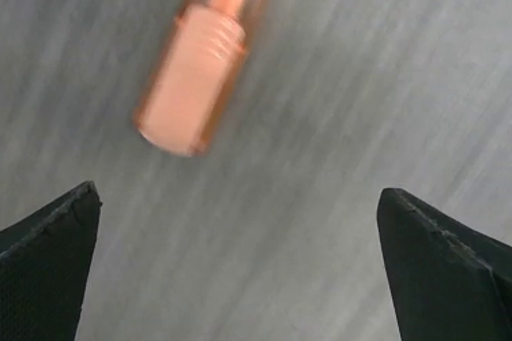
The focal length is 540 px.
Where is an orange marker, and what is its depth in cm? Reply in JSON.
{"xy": [177, 117], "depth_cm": 17.7}
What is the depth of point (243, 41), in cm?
17.5
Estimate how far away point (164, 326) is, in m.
0.213
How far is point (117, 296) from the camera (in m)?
0.210
